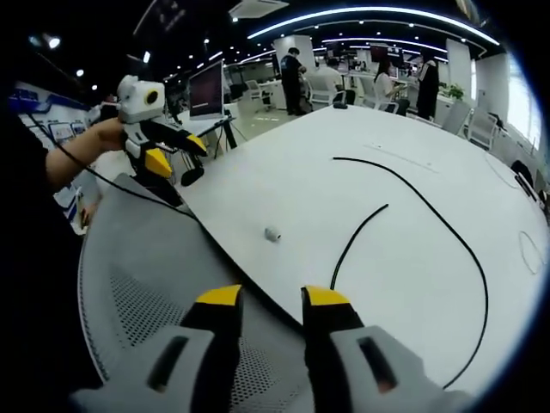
[request] What is the depth value of the surface at 270,66?
a: 1089 mm
b: 9334 mm
c: 2228 mm
d: 4561 mm
[reply] d
[request] If I'm looking through this camera, how far away is the surface at 260,123?
a: 1693 mm
b: 3446 mm
[reply] b
[request] How much farther from the viewer is the surface at 223,174 than the surface at 317,241?
a: 262 mm
b: 167 mm
c: 410 mm
d: 643 mm
[reply] a
[request] Give me the depth of the surface at 418,163.
a: 106 mm
b: 216 mm
c: 437 mm
d: 885 mm
[reply] c
[request] What is the depth value of the surface at 384,192?
a: 381 mm
b: 778 mm
[reply] a
[request] How far away does the surface at 406,158 sit from the point where this was shot?
a: 887 mm
b: 247 mm
c: 130 mm
d: 468 mm
[reply] d
[request] What is the distance between the surface at 270,66 and the surface at 384,192, measured point to point?
a: 3034 mm
b: 25634 mm
c: 12586 mm
d: 6179 mm
[reply] d
